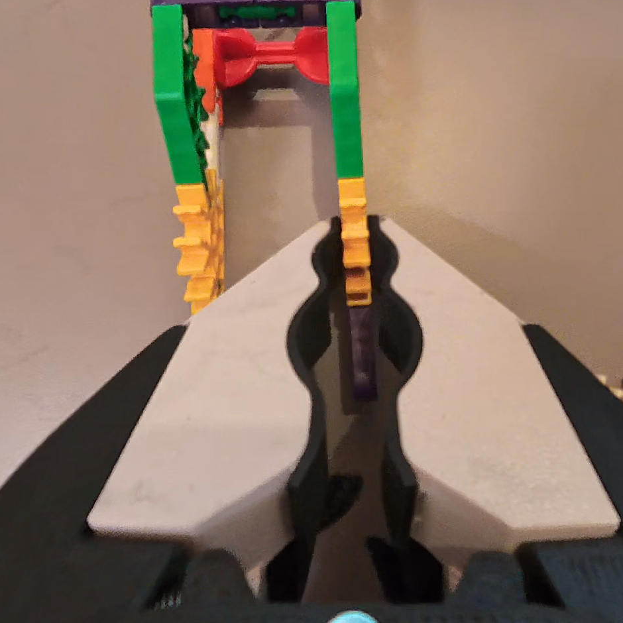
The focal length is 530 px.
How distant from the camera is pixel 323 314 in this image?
104 millimetres

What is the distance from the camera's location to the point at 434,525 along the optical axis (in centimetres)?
7.0

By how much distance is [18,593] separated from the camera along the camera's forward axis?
6.2 centimetres

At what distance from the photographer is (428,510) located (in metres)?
0.07

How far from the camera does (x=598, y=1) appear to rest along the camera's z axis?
0.15 metres

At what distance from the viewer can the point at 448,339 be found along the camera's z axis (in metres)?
0.09

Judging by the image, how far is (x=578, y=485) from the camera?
0.218 ft

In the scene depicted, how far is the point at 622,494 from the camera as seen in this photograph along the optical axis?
6.5 centimetres

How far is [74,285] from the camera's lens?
0.511 feet
